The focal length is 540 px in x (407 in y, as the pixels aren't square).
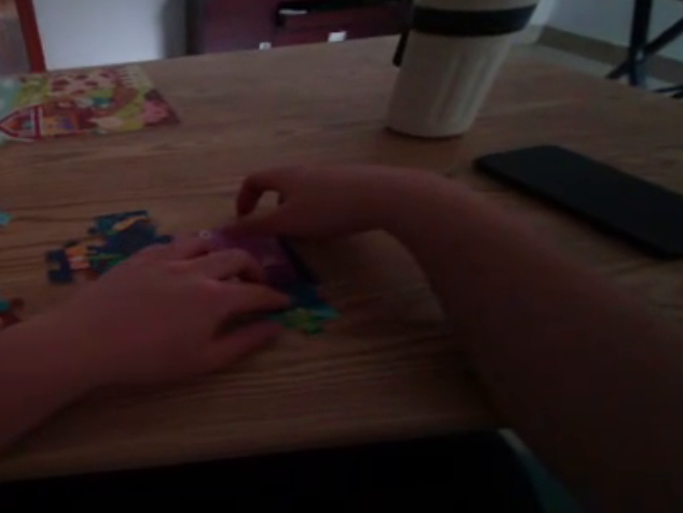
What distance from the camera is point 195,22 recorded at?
2.376 m

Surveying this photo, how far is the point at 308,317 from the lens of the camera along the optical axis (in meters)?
0.354

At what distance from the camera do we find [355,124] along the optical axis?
63.3 cm

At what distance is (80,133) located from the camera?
543 millimetres

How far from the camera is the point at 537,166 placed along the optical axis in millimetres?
559

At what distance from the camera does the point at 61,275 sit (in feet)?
1.135

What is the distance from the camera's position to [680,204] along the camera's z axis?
0.525 metres

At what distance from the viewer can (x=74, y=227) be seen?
391 mm

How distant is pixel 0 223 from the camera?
380 mm
